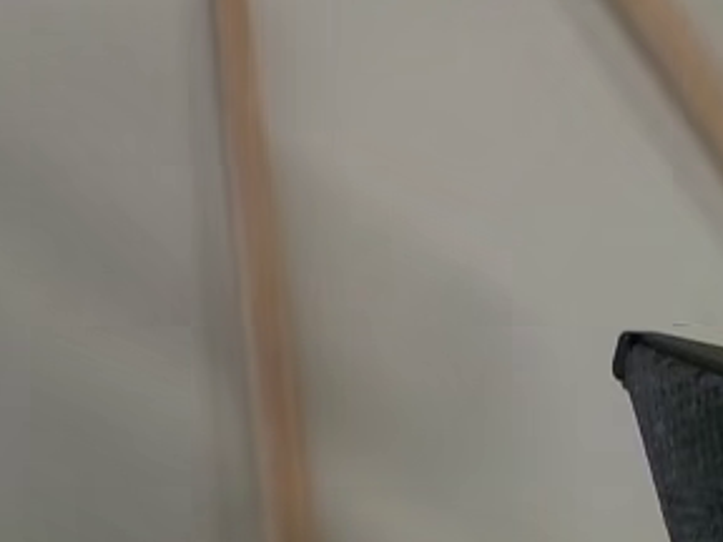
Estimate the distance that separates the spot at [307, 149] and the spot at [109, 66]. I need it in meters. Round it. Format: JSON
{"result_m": 0.04}
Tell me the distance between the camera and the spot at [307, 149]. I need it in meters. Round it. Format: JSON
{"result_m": 0.16}
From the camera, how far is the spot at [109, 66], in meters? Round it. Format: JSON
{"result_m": 0.16}
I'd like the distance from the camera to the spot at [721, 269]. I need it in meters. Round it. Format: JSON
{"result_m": 0.16}
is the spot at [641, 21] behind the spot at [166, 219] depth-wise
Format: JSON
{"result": true}
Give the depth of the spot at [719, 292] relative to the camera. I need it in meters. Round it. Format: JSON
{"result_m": 0.16}
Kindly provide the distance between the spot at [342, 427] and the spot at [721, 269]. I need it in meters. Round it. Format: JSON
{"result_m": 0.06}
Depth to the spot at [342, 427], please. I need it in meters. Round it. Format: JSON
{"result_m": 0.14}
